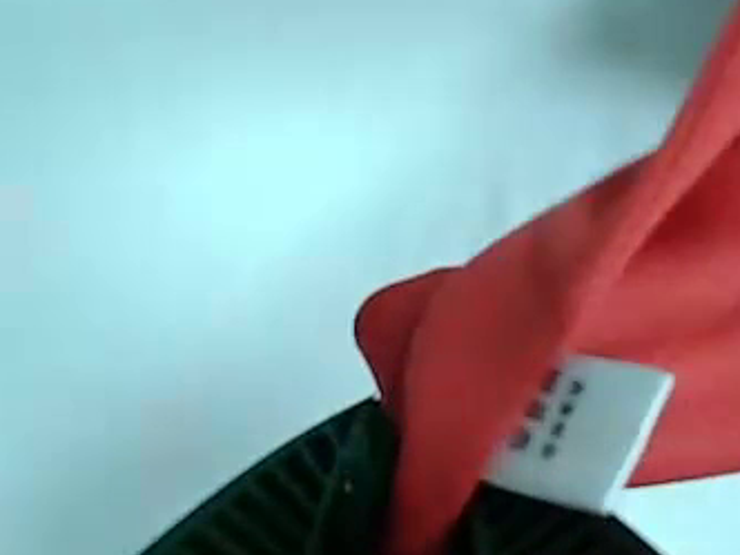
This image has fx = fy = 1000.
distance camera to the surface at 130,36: 27.1cm
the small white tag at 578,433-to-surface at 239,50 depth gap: 15.0cm
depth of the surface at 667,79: 24.3cm
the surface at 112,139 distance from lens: 27.7cm
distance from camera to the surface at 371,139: 26.2cm
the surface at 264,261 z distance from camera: 27.4cm
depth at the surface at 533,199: 25.5cm
